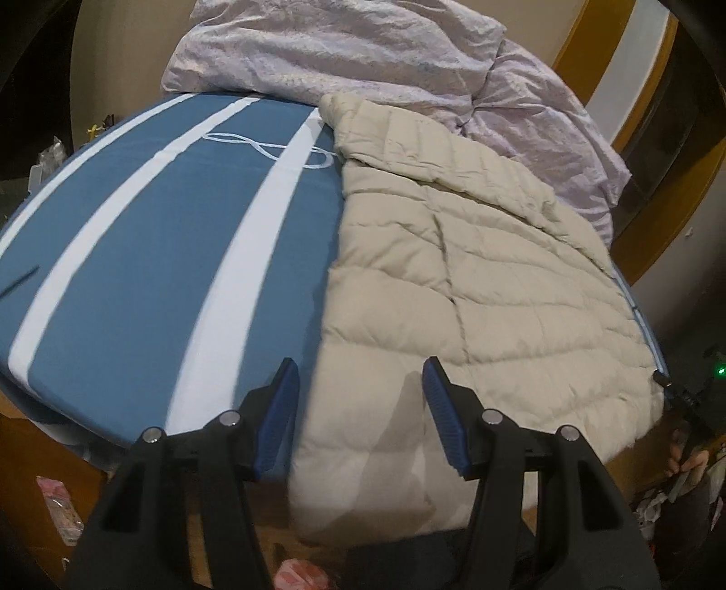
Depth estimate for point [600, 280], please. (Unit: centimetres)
31.9 cm
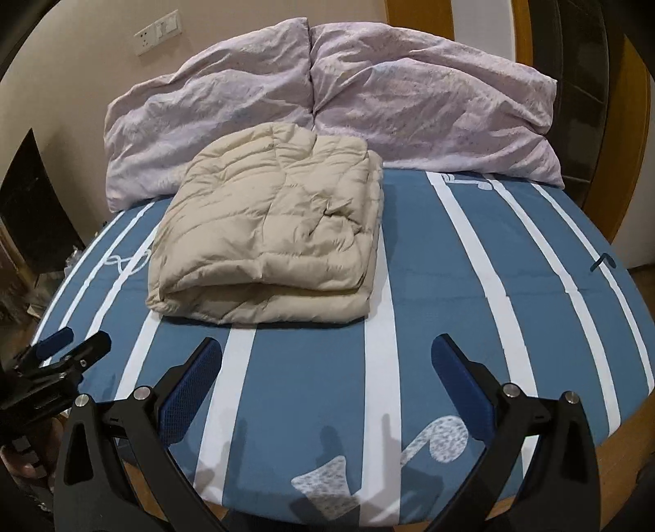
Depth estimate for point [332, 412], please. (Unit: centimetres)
17.1 cm
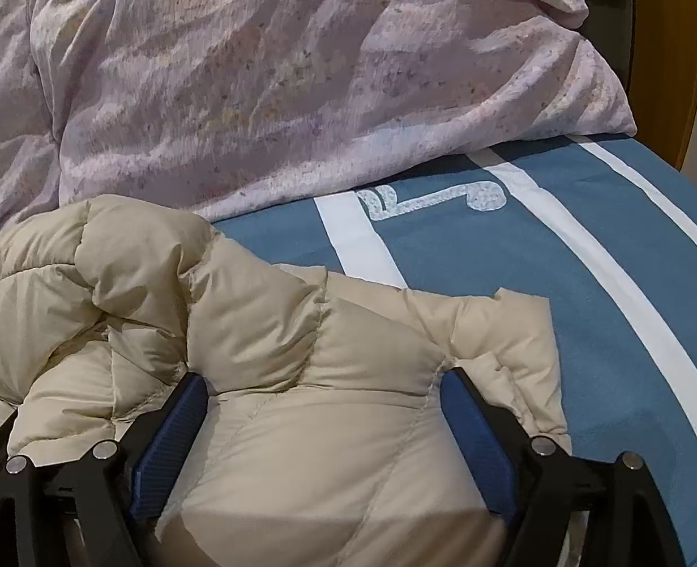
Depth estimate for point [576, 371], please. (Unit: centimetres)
13.2 cm
